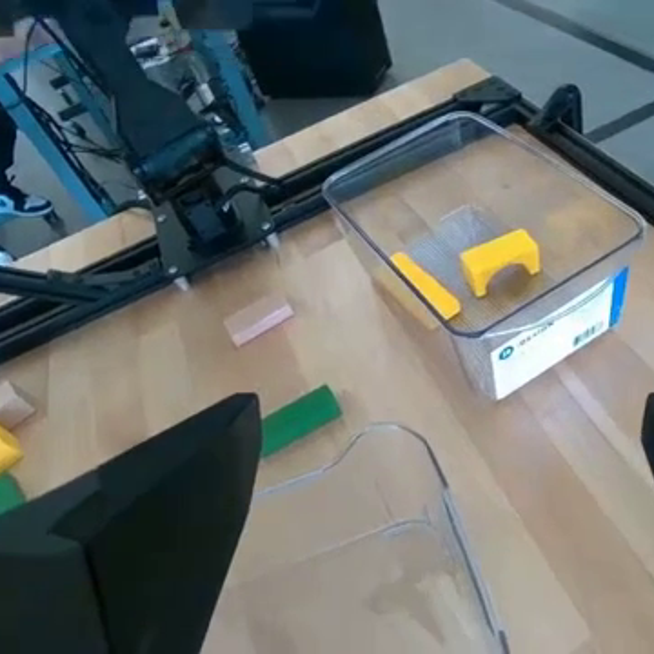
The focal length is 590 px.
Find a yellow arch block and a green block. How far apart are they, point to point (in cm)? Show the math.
Yellow arch block: at (509, 251), depth ≈ 49.7 cm
Green block: at (302, 416), depth ≈ 46.3 cm
Gap across the image ≈ 21.7 cm
Depth gap = 49.7 − 46.3 = 3.4 cm
Total distance = √(gap across the image² + depth gap²) = √(21.7² + 3.4²) = 22.0 cm
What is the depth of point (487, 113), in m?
0.67
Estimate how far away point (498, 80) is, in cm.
70.2
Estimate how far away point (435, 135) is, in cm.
61.3
